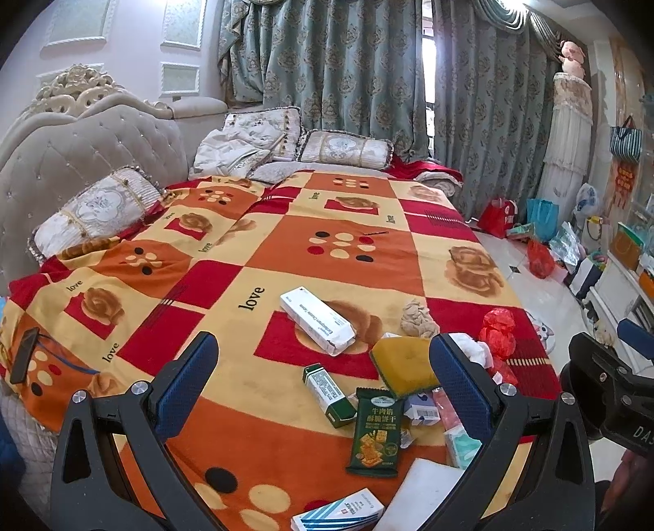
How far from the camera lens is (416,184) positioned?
102.2cm

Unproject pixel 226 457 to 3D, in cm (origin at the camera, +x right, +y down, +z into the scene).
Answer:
(-9.8, 19.1, 18.5)

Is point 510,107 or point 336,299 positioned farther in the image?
point 510,107

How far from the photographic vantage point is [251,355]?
300mm

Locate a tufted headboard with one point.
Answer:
(82,143)

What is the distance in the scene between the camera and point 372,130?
1663 mm

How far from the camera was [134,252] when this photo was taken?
0.621 meters

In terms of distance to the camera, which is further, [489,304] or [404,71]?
[404,71]

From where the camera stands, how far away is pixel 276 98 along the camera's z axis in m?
1.728

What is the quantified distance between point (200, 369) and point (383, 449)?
0.652 ft

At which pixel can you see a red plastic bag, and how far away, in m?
(499, 330), 0.281 m

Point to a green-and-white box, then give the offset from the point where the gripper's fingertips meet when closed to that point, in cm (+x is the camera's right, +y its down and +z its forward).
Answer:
[328, 395], offset (0.5, 9.8, 10.8)

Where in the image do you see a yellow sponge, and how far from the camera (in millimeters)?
(406, 365), 227 millimeters

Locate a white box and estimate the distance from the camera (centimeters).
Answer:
[316, 321], 33.1 centimeters

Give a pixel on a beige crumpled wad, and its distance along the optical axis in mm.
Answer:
[417,317], 326 mm

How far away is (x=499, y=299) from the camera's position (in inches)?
16.02

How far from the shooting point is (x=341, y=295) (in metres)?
0.406

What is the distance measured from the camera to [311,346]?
12.60 inches

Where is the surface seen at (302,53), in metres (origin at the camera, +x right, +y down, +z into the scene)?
(-0.168, -1.706, 1.466)

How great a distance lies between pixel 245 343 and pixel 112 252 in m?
0.640

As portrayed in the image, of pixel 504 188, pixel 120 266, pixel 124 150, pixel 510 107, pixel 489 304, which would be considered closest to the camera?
pixel 489 304

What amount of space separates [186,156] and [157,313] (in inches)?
57.11

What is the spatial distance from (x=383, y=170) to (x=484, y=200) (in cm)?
118.9
